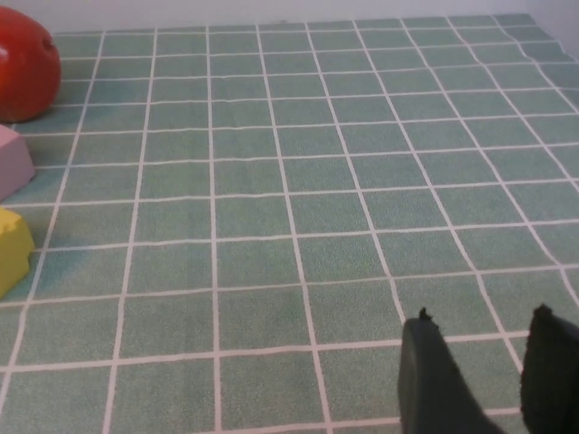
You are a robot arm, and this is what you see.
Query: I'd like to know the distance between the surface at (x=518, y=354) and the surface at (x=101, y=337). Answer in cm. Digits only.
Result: 20.3
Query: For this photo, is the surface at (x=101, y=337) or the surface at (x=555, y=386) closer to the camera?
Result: surface at (x=555, y=386)
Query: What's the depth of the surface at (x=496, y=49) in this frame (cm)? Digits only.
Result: 52.2
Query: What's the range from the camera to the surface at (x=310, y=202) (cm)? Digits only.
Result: 34.9
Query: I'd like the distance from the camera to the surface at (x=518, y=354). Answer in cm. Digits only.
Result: 26.8
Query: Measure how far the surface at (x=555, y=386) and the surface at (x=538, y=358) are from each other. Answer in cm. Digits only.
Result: 0.7
